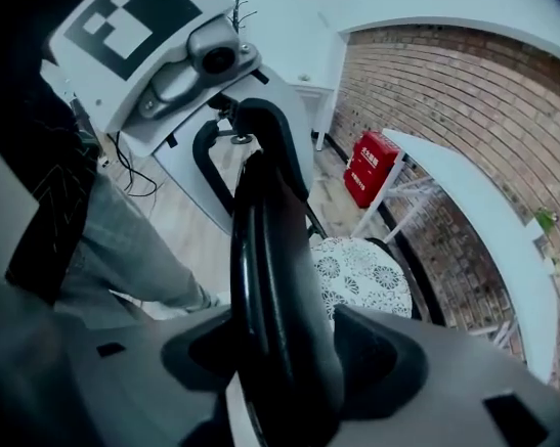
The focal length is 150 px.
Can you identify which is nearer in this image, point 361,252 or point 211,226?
point 361,252

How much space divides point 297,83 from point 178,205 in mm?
1633

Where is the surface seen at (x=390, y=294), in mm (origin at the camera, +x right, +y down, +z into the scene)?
(365, 235, 414)

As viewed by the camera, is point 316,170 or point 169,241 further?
point 316,170

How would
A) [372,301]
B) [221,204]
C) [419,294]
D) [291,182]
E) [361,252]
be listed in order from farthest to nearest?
1. [419,294]
2. [361,252]
3. [372,301]
4. [291,182]
5. [221,204]

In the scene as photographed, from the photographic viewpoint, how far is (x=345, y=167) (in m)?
1.623

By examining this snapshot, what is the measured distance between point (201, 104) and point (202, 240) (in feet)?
3.403

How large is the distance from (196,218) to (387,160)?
1434 mm

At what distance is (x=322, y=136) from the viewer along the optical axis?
170.7 cm

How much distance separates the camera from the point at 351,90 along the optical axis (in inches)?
50.61

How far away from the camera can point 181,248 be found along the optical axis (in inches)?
37.43

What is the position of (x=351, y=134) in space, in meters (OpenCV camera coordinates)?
(0.775, -0.986, 1.462)

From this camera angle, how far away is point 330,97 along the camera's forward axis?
134.0cm

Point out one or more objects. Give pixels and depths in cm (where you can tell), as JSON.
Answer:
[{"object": "white desk", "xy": [488, 214]}, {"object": "red box", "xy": [371, 168], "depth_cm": 101.1}]

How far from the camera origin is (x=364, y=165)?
107.5 cm

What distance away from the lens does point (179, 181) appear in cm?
9.7

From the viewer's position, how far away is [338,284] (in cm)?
45.3

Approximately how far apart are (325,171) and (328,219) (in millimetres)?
663
